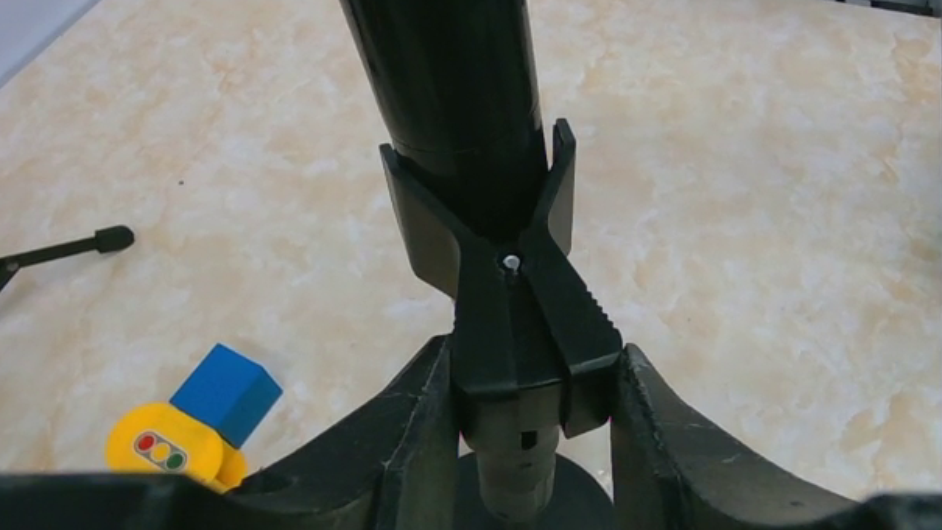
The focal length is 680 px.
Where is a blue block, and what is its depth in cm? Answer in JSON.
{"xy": [226, 396], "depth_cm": 34.0}
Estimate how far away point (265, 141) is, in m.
0.488
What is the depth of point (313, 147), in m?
0.483
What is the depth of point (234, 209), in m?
0.453
